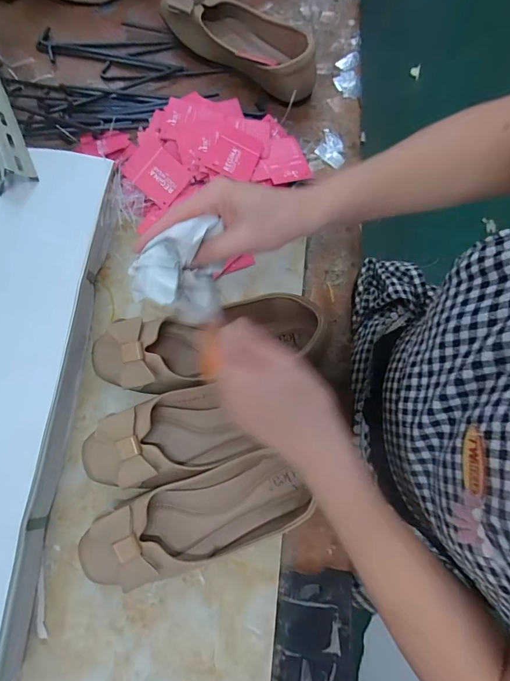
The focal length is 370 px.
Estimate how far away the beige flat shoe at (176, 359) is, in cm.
40.0
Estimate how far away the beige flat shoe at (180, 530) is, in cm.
37.2
